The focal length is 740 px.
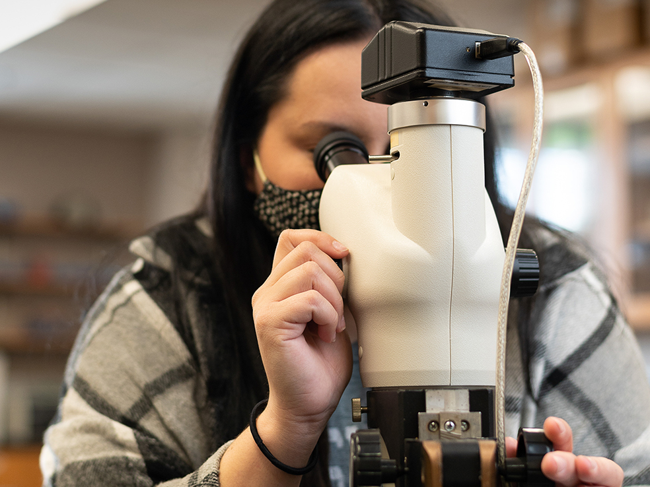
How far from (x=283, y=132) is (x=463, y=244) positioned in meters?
0.41

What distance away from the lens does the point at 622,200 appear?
10.3 ft

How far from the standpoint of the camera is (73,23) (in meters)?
3.74

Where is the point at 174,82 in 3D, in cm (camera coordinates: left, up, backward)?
(96, 102, -468)

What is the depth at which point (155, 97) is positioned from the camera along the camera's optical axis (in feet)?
16.4

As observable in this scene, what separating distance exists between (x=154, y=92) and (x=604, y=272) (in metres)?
4.26

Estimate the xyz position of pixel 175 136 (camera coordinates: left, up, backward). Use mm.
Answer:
(1187, 846, -5870)

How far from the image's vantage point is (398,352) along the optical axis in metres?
0.56

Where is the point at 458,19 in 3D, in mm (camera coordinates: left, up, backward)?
(-216, 362, -1188)

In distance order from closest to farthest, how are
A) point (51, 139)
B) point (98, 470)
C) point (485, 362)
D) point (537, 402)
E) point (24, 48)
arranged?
point (485, 362)
point (98, 470)
point (537, 402)
point (24, 48)
point (51, 139)

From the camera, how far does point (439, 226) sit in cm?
53

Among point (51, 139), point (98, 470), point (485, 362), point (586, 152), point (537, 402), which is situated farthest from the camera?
point (51, 139)

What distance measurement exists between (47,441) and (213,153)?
426 millimetres

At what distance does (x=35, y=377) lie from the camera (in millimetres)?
5573

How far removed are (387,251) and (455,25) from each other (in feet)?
1.96

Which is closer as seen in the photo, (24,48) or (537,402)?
(537,402)

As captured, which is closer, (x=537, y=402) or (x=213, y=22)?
(x=537, y=402)

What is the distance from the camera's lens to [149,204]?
6068 mm

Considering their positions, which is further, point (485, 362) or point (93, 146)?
point (93, 146)

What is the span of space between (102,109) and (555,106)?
10.8 feet

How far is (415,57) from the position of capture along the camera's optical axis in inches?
20.5

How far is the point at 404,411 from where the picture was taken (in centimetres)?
53

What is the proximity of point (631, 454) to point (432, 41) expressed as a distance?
0.56 metres
